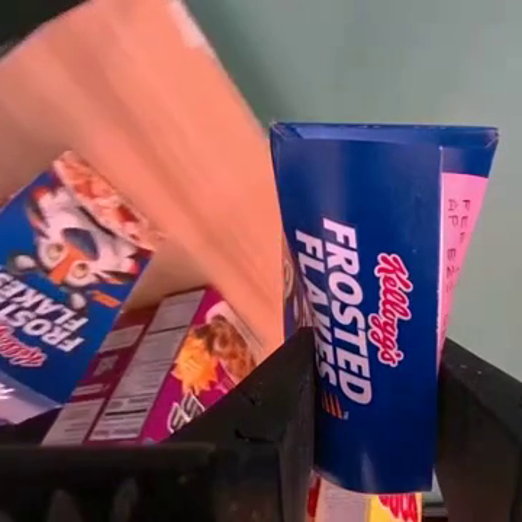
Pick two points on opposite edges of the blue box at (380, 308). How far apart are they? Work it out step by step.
True size ≈ 6.6 cm
Edges: (376, 493), (384, 125)
Size in pixels = √((384 - 376)² + (493 - 125)²) = 368 px
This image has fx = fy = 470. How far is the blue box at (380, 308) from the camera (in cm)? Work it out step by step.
Depth = focal length × true size / size in pixels = 470 × 6.6 / 368 = 8.4 cm
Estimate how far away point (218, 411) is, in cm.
6.6
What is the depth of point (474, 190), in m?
0.080
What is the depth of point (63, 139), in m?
0.251
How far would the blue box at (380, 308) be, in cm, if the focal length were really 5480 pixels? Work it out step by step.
Depth = focal length × true size / size in pixels = 5480 × 6.6 / 368 = 98.3 cm
